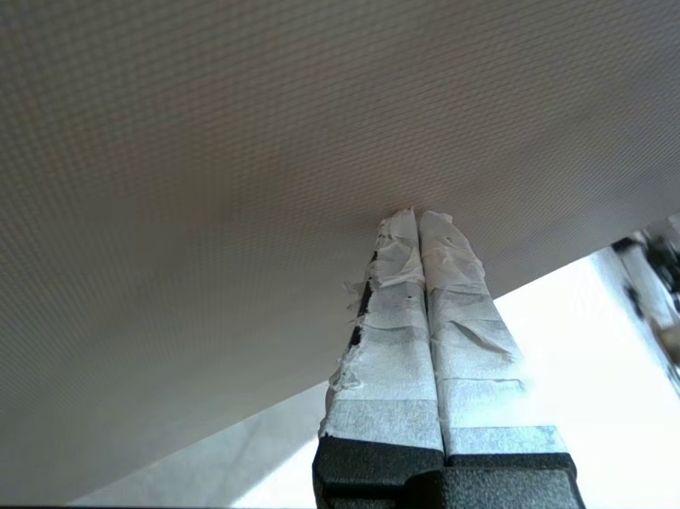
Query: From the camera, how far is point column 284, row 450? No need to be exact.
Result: 97 cm from the camera.
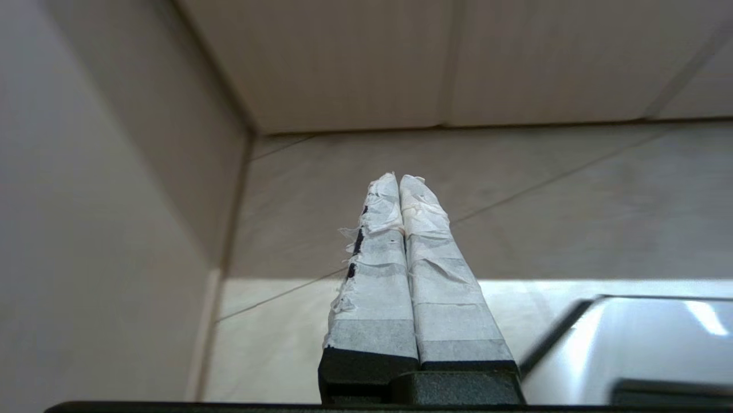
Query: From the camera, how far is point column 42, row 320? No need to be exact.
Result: 39 cm from the camera.
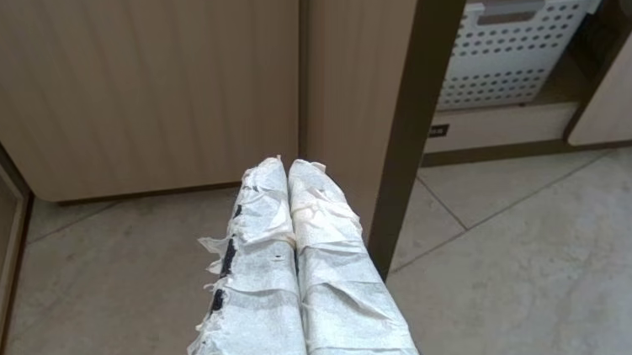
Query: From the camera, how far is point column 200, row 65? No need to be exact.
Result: 68 cm from the camera.
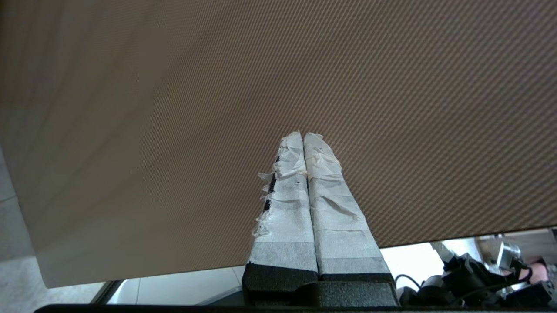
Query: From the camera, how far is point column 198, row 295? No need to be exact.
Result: 58 cm from the camera.
